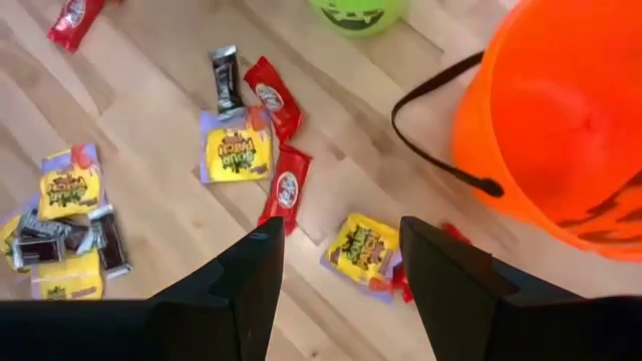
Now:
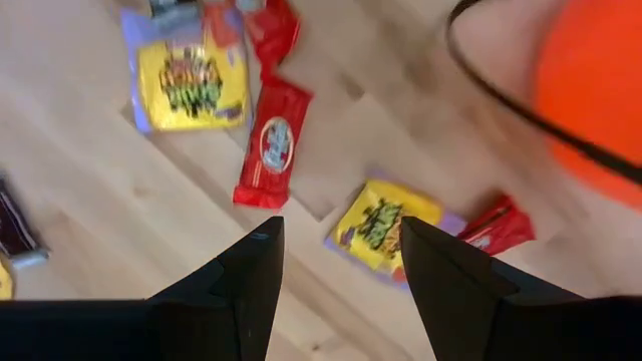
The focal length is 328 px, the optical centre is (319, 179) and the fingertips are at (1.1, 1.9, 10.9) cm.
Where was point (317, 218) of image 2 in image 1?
[315, 243]
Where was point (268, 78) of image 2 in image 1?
[283, 148]
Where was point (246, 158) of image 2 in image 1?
[267, 199]
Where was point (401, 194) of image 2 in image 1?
[371, 222]
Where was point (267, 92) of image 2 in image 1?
[282, 156]
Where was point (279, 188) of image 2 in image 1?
[288, 218]
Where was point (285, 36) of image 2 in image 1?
[293, 122]
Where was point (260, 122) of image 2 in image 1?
[277, 175]
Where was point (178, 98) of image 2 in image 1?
[227, 161]
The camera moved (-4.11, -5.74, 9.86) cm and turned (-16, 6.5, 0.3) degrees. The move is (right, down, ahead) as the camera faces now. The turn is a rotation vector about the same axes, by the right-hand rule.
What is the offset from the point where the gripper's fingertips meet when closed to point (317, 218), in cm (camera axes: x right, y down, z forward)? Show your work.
In image 1: (315, 243)
Lens distortion: small
With the camera's turn undone = (315, 243) rotated by (16, -6.5, -0.3) degrees = (278, 151)
Disparity in y = 151 - 218 = -67 px
Pixels from centre = 151 - 179 = -28 px
Depth = (focal length * move down - pixels from centre * move ahead) / disparity = (328 * (-5.74) - (-28) * 9.86) / (-67) = (-1882.72 - (-276.08)) / (-67) = -1606.64 / (-67) = 24.0 cm
Right of the camera = (x - centre x) * depth / focal length = (317 - 319) * 24.0 / 328 = -0.1 cm
Down from the camera = (y - centre y) * depth / focal length = (218 - 179) * 24.0 / 328 = 2.9 cm
From the fingertips = (right, down, depth) - fingertips = (-0.1, 2.9, 24.0) - (1.1, 1.9, 10.9) = (-1.2, 1.0, 13.1) cm
Would the fingertips close on that exact spot? no
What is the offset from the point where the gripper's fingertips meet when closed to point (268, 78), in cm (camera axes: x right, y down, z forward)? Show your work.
In image 1: (283, 148)
Lens distortion: small
With the camera's turn undone = (283, 148) rotated by (16, -6.5, -0.3) degrees = (240, 49)
Disparity in y = 49 - 78 = -29 px
Pixels from centre = 49 - 179 = -130 px
Depth = (focal length * move down - pixels from centre * move ahead) / disparity = (328 * (-5.74) - (-130) * 9.86) / (-29) = (-1882.72 - (-1281.8)) / (-29) = -600.92 / (-29) = 20.7 cm
Right of the camera = (x - centre x) * depth / focal length = (268 - 319) * 20.7 / 328 = -3.2 cm
Down from the camera = (y - centre y) * depth / focal length = (78 - 179) * 20.7 / 328 = -6.4 cm
From the fingertips = (right, down, depth) - fingertips = (-3.2, -6.4, 20.7) - (1.1, 1.9, 10.9) = (-4.3, -8.3, 9.8) cm
Would the fingertips close on that exact spot? no
